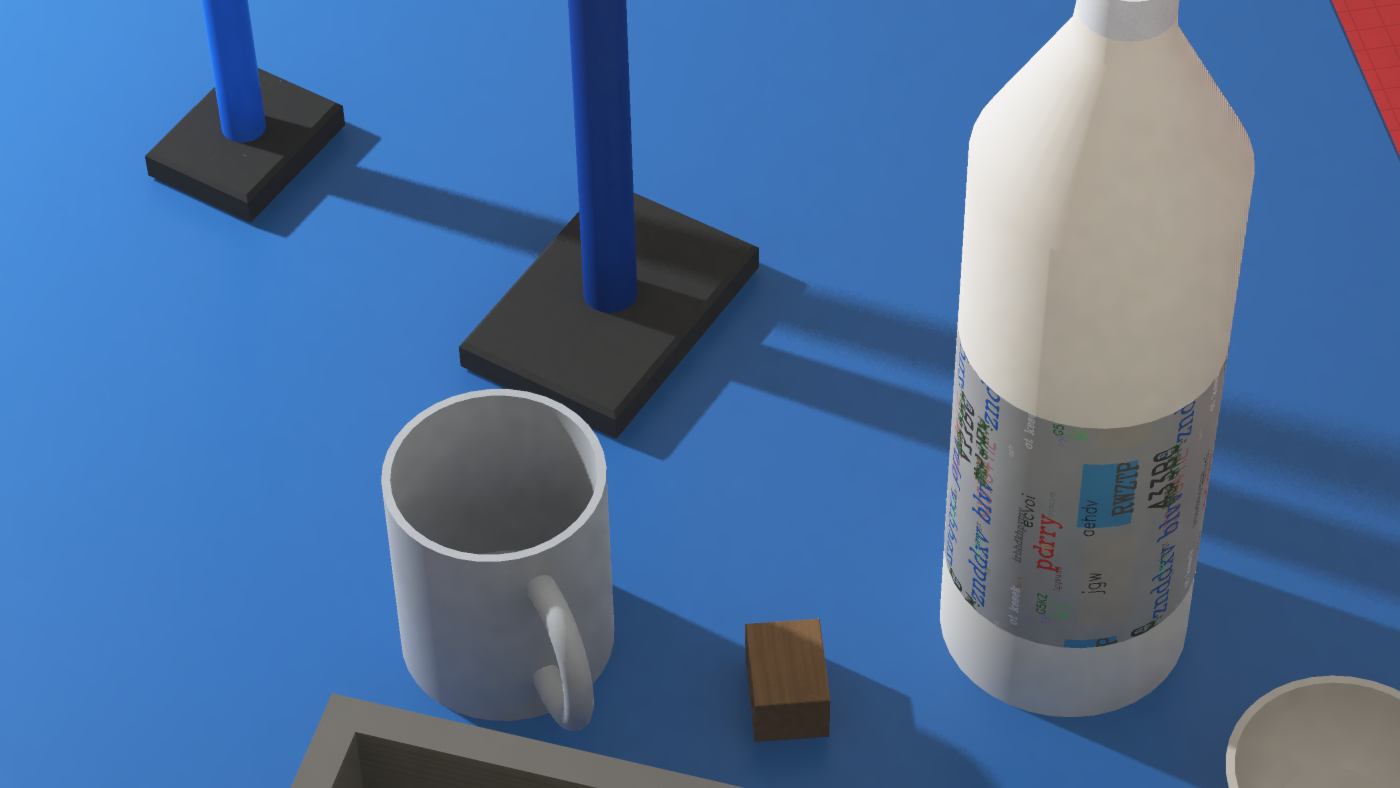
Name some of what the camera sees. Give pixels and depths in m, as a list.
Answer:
- block (787,680): 1.237 m

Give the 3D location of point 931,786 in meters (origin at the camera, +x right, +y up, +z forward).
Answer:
(0.080, -0.135, 1.233)

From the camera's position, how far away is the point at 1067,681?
1236mm

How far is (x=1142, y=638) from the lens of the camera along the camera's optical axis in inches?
48.32

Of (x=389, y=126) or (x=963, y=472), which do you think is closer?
(x=963, y=472)

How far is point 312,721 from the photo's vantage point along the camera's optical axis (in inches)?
49.39

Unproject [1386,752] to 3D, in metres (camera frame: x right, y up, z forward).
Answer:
(0.235, -0.123, 1.227)

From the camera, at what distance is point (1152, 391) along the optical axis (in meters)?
1.12

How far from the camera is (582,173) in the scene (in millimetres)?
1308

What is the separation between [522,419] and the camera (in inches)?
48.90

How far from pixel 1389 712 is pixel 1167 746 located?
0.08 m

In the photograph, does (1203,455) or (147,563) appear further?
(147,563)

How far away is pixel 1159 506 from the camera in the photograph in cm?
117.3

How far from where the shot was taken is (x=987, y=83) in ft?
4.79

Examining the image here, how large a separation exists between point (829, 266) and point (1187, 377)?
0.945 feet

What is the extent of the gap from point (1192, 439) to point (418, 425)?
26.5cm

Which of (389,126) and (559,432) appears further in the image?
(389,126)

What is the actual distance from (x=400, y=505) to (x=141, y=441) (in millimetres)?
149
